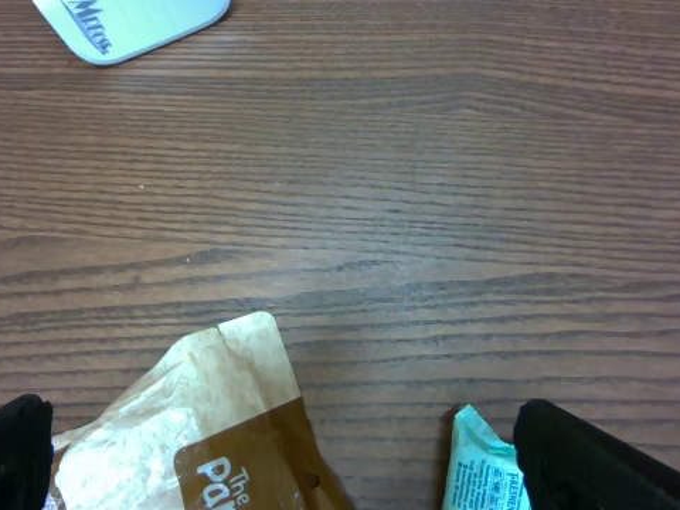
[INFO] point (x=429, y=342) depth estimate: 22.2 cm.
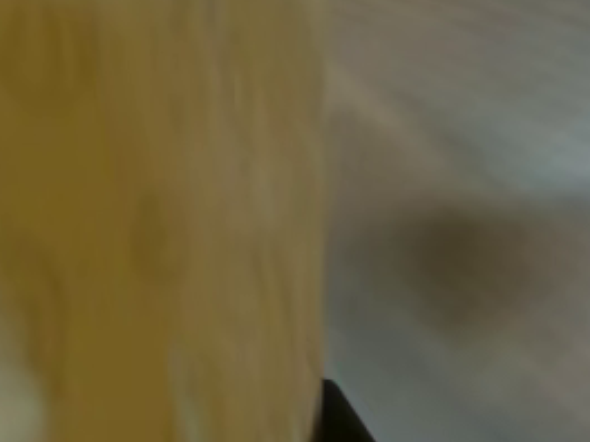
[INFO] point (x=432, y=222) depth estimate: 29.3 cm.
